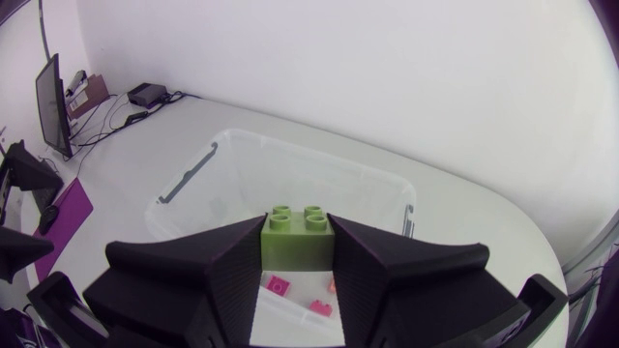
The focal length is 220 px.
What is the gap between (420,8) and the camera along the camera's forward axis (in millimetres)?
310

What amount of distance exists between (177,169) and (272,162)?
329mm

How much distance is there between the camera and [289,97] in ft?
2.008

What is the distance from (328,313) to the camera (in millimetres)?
253

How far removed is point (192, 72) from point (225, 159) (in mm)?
608

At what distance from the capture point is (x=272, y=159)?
12.32 inches

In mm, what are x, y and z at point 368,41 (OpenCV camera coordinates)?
(148, -268, 415)

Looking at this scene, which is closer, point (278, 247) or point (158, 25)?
point (278, 247)

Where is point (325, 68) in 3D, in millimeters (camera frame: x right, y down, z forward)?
(61, -234, 506)

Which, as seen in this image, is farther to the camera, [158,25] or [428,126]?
[158,25]

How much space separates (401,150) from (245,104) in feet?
1.688

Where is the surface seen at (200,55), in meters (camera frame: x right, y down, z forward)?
(-0.354, -0.380, 0.655)

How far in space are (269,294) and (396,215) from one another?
174 mm

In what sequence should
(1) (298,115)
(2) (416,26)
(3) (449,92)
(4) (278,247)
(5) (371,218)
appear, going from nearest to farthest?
(4) (278,247) → (5) (371,218) → (2) (416,26) → (3) (449,92) → (1) (298,115)

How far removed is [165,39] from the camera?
674mm

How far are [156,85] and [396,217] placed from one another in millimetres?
1039

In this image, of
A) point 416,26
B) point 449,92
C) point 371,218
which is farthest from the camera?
point 449,92

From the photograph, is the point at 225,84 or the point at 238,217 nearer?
the point at 238,217

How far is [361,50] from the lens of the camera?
17.19 inches

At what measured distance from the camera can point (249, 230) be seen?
0.238 feet

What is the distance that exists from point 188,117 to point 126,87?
97.6 centimetres

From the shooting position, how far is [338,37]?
43.9 cm

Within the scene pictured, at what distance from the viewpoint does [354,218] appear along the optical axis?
12.03 inches
